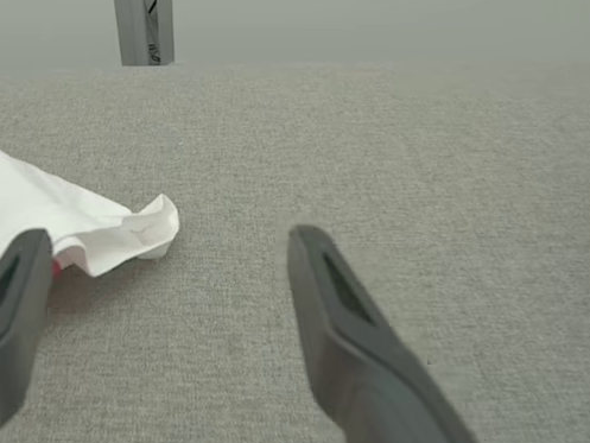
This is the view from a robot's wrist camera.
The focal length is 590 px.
Please report the distance between the lens and pixel [298, 101]. In centimetres, please. Digits only.

35.8

Compute the depth of pixel [398, 216] in camera coordinates. In centimetres, please. Digits only.

26.7

What's the camera depth reading for pixel [274, 169], in centimetres? Digits only.

28.8

Between pixel [562, 176] and pixel [509, 233], which is at greater depth?

pixel [562, 176]

Find the depth of pixel [54, 119]. In centimetres, please. Digits only.

31.5

Less than 20 cm between the lens and pixel [215, 119]?

No.

